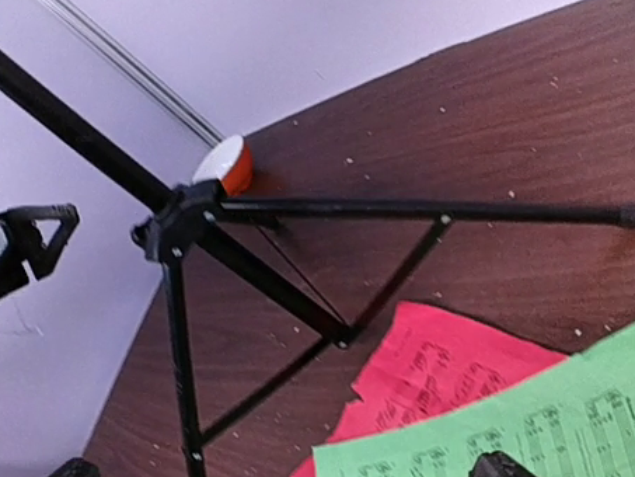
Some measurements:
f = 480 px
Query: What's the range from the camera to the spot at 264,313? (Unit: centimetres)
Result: 54.1 cm
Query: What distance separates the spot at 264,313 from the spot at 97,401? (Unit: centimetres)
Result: 41.0 cm
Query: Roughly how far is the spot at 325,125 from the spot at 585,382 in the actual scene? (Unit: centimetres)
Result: 54.3 cm
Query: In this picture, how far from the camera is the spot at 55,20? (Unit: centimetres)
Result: 73.8 cm
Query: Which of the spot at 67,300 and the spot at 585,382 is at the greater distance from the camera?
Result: the spot at 67,300
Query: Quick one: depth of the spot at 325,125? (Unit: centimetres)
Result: 71.0 cm
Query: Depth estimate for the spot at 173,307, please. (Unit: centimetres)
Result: 29.2 cm
